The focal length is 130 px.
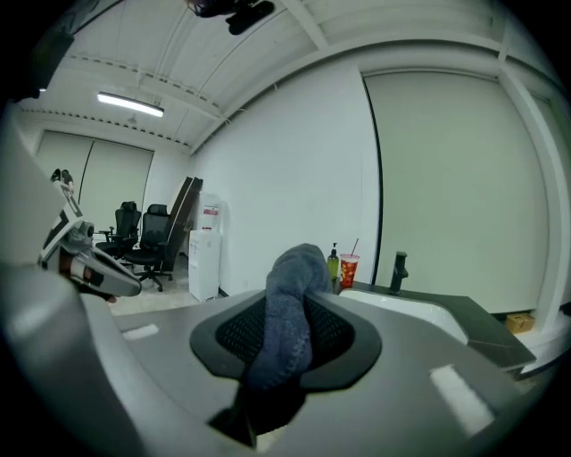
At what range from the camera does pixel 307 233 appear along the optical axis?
894 millimetres

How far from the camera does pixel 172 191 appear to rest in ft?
8.116

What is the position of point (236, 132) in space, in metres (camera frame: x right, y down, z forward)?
(-0.726, -1.287, 1.544)

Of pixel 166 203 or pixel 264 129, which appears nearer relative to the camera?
pixel 264 129

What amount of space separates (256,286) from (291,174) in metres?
1.025

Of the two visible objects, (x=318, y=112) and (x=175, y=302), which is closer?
(x=318, y=112)

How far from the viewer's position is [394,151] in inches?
27.29

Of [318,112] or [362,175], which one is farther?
[318,112]

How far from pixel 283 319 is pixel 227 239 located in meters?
1.543

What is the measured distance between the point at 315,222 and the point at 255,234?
58.2 centimetres

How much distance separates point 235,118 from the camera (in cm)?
164.3

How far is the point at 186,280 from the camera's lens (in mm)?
1607

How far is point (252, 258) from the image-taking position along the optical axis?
3.916ft

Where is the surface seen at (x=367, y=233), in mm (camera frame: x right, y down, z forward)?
(430, 40, 684)

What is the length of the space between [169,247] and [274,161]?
6.967ft

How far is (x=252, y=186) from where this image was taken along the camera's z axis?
124.4cm

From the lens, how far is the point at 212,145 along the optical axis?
198.6 centimetres

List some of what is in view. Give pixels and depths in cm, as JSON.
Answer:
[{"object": "cloth", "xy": [291, 312], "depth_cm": 8.7}]
